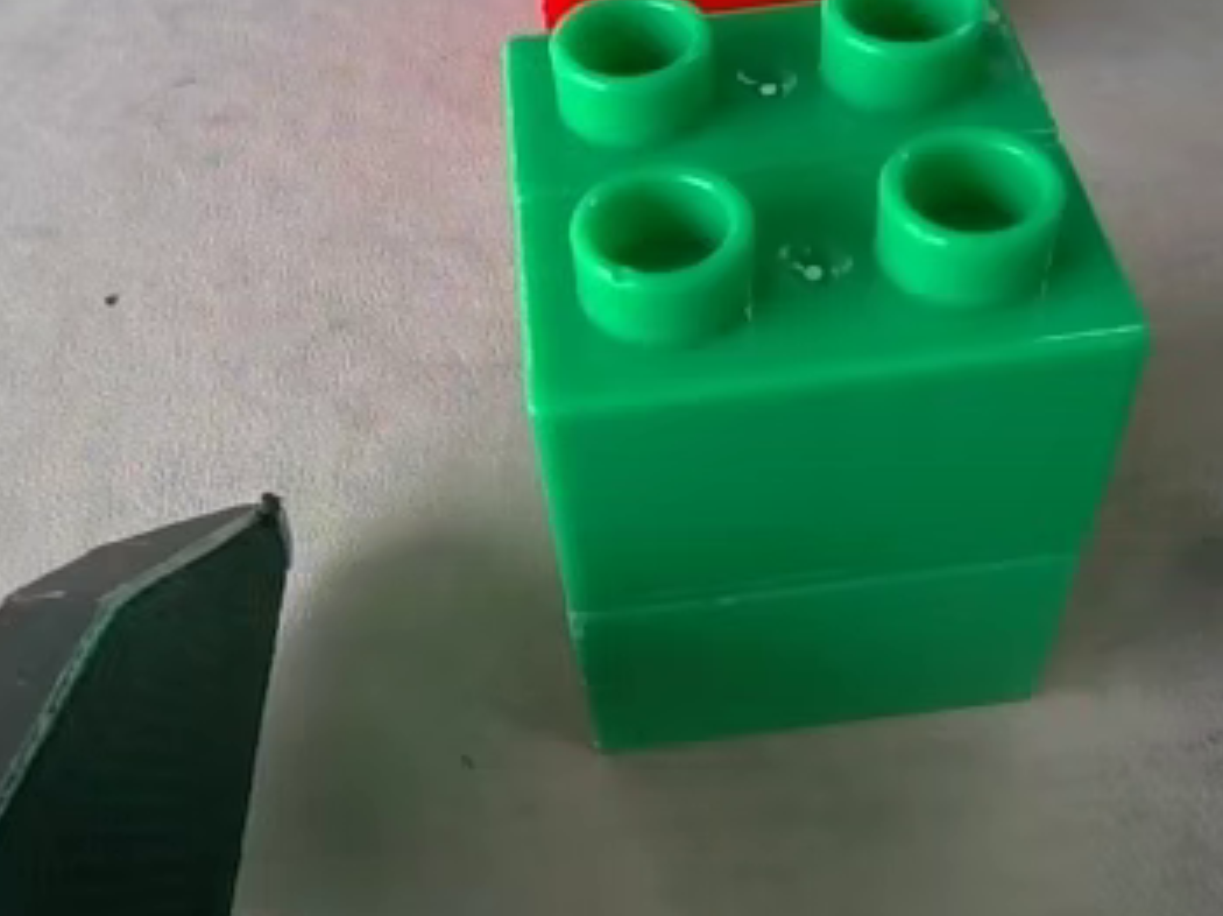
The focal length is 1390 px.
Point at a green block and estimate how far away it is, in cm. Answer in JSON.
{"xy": [753, 662], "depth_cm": 8.8}
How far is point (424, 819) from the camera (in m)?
0.097
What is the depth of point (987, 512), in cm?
8.1
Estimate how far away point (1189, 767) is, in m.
0.097
